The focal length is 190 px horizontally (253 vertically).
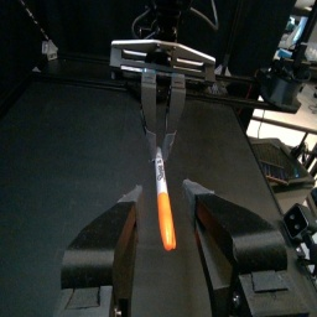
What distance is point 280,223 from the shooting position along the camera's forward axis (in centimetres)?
44.3

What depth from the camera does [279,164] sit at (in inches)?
33.69

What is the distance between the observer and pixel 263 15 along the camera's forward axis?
2.636ft

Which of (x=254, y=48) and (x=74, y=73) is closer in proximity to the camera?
(x=74, y=73)

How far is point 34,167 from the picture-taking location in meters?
0.452

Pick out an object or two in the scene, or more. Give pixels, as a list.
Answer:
- orange cap [165,223]

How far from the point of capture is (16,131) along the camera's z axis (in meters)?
0.518

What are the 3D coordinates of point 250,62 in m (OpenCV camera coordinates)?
(0.432, -0.344, 0.898)

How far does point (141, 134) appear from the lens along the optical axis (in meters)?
0.575

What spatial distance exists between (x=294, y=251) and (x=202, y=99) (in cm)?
48.2

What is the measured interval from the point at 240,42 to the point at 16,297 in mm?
977

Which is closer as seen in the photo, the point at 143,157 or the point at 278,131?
the point at 143,157

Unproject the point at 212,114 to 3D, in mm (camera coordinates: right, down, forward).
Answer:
(193, -124, 693)

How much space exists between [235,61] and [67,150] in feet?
2.568

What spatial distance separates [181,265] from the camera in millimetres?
359

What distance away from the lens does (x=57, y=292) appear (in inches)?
12.13

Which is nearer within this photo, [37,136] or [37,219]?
[37,219]

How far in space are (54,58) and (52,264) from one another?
706 millimetres
